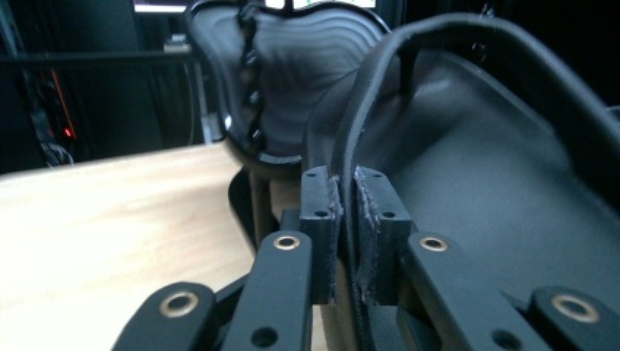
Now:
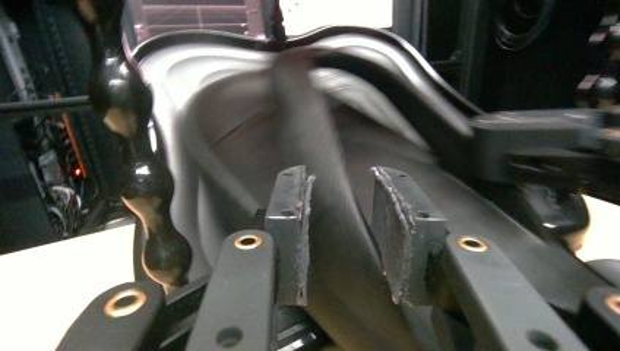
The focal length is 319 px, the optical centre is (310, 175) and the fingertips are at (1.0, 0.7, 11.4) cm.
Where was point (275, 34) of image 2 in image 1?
[285, 5]
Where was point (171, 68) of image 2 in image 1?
[215, 26]
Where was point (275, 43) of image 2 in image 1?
[284, 12]
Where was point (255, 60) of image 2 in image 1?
[272, 25]
